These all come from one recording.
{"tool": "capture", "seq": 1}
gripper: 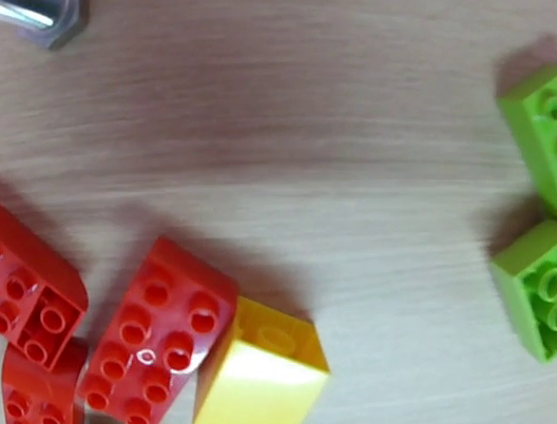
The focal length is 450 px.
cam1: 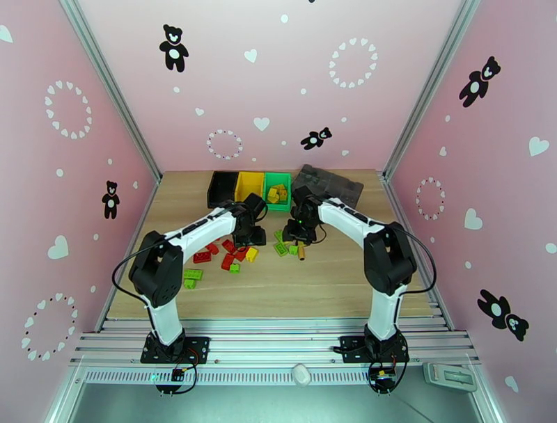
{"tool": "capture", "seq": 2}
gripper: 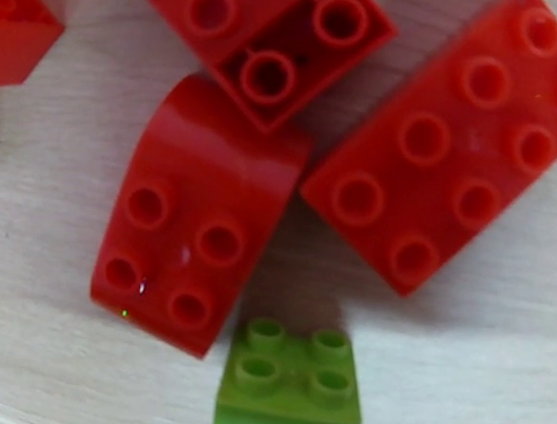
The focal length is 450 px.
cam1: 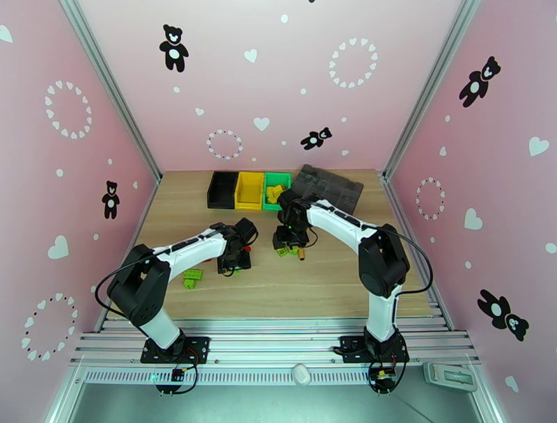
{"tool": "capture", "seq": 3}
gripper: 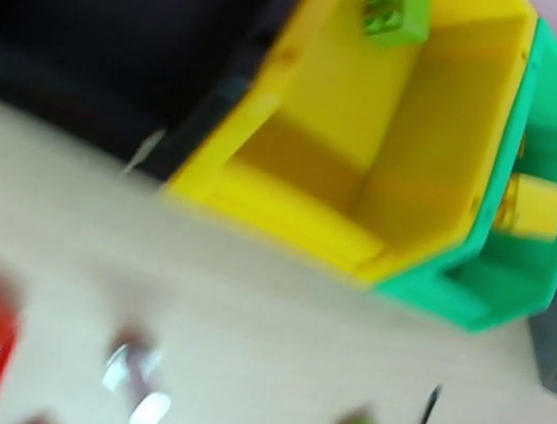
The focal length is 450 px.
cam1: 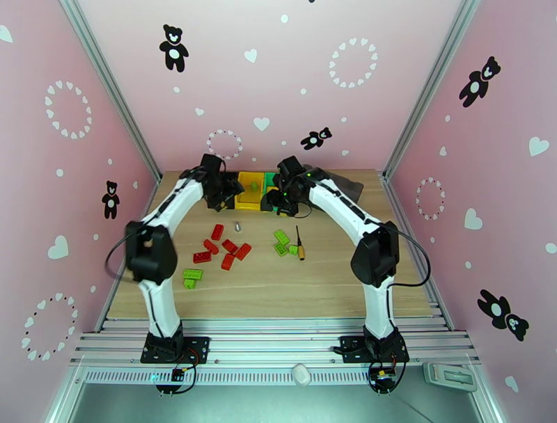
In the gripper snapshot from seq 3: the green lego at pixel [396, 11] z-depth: 22 centimetres.
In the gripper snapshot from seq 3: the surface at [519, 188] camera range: 22 centimetres.
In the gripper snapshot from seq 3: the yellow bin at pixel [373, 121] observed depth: 25 centimetres.
